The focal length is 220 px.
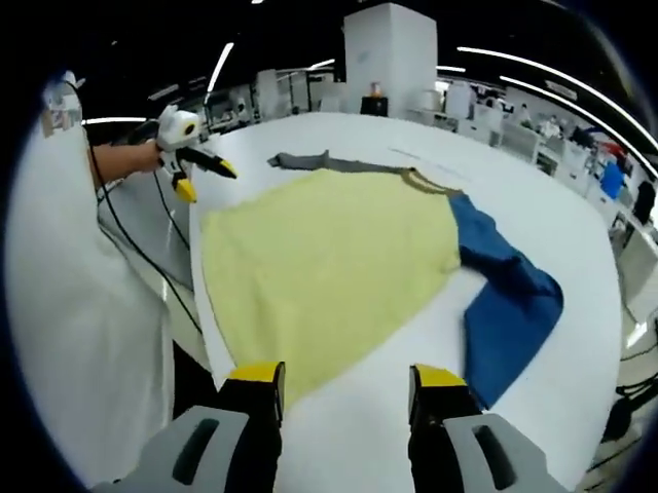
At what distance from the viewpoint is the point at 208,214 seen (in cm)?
37.0

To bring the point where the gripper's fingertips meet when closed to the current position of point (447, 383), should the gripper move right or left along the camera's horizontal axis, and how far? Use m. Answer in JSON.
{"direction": "right", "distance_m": 0.035}

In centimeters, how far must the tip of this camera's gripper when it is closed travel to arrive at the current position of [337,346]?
4.9

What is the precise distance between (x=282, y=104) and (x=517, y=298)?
592.1cm

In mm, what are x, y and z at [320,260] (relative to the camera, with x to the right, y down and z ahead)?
(-23, -4, 248)

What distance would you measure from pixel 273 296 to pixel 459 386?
0.612 feet

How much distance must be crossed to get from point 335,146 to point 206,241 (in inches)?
19.81

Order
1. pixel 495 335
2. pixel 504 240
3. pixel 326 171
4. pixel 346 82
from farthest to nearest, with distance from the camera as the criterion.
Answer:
pixel 346 82 > pixel 326 171 > pixel 504 240 > pixel 495 335

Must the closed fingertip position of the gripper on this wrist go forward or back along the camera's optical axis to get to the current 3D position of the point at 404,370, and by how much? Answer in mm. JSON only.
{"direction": "forward", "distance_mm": 29}

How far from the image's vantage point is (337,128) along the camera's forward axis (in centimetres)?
86.2

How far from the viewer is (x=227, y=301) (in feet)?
0.704

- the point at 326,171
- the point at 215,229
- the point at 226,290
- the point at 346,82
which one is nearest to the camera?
the point at 226,290

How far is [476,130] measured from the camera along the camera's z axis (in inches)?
63.99

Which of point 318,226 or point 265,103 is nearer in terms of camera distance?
point 318,226

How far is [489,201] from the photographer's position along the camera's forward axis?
0.345 m

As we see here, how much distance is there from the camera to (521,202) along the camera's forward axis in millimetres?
349

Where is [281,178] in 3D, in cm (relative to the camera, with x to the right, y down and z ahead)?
(-13.4, -19.5, 45.5)

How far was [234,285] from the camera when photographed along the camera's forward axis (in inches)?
9.14

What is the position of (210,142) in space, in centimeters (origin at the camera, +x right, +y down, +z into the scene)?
(-88.6, -83.1, 111.8)

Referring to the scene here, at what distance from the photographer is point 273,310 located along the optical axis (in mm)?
202

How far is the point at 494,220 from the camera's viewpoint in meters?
0.284

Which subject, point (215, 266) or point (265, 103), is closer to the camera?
point (215, 266)

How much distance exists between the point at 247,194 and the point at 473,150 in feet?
2.567

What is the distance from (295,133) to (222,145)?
0.476 meters

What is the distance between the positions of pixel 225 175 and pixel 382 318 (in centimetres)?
38.5

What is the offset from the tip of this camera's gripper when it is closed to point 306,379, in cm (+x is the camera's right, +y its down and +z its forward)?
(-3.8, 3.5, 2.5)

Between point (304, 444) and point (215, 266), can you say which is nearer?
point (304, 444)
